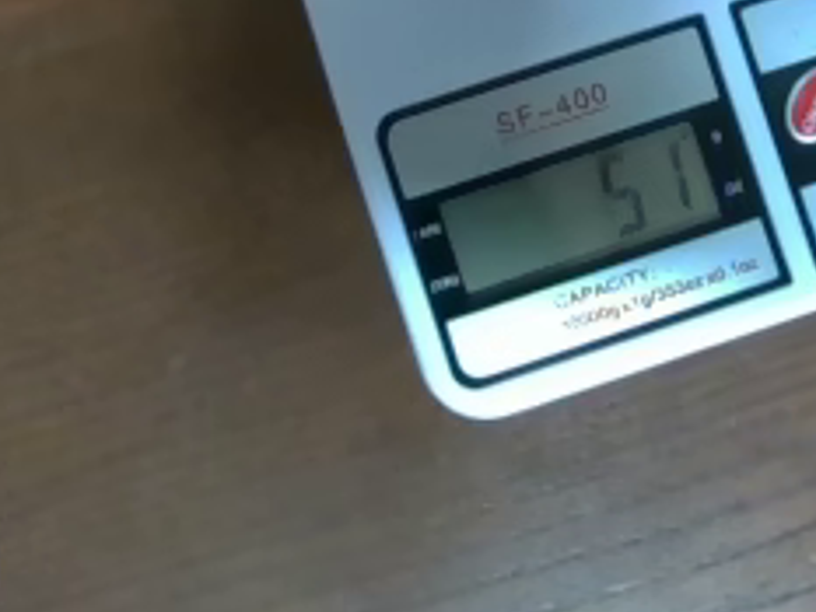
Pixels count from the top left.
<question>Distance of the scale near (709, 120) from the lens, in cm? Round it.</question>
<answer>22 cm</answer>
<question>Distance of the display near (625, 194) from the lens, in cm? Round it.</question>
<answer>22 cm</answer>
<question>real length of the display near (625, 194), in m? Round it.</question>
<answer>0.05 m</answer>
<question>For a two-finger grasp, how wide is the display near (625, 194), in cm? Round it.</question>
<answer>2 cm</answer>
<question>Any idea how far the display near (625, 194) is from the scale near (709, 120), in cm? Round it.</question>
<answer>2 cm</answer>
